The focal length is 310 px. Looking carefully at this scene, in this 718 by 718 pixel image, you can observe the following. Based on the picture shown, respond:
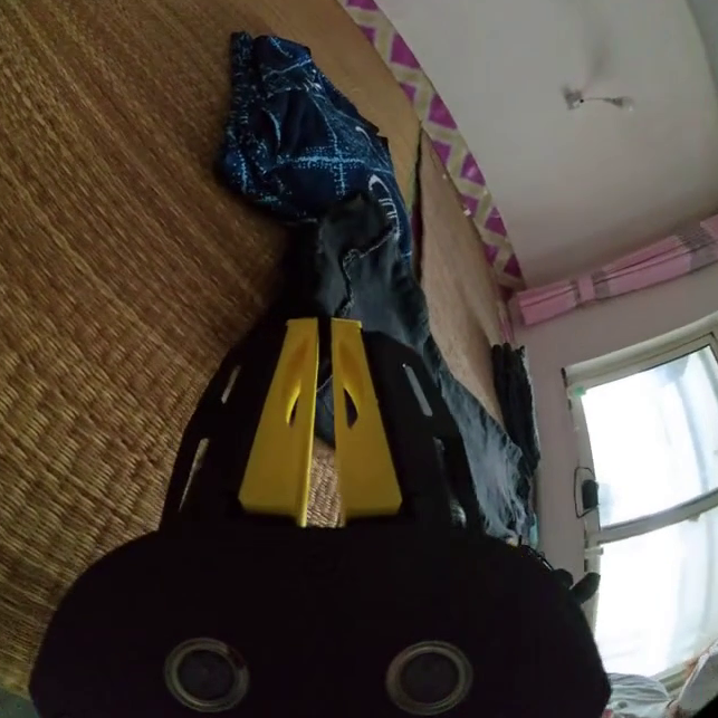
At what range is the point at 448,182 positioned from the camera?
1.519m

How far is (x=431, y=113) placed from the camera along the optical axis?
1.490 meters

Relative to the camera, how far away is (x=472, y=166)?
1.724 metres

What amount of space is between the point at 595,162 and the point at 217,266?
242.2 centimetres

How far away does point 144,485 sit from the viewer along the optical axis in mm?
122

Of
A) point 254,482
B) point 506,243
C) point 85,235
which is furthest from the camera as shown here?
point 506,243

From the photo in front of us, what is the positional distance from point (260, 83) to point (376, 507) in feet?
1.088

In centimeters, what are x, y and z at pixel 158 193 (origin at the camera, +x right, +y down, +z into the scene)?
(-12.5, -10.0, 15.3)

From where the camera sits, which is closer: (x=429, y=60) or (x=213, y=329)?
(x=213, y=329)

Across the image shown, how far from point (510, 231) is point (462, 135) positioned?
31.08 inches

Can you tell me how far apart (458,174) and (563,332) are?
131.6cm

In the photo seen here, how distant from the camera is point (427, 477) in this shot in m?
0.071

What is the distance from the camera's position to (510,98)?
4.352 feet

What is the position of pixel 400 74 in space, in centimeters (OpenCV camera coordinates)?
(28.0, -159.4, 132.0)

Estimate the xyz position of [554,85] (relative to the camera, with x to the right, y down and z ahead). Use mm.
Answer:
(1205, -1516, 1184)

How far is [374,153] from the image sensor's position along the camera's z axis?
38.9 centimetres

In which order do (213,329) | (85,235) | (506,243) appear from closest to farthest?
(85,235) < (213,329) < (506,243)

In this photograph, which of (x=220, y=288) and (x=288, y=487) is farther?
(x=220, y=288)

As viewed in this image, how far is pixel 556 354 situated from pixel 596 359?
28.5 centimetres

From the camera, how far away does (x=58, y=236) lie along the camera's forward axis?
10.1 cm

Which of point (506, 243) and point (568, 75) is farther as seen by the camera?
point (506, 243)

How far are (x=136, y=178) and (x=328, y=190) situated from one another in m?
0.189

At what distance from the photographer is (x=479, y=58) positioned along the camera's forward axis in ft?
3.858
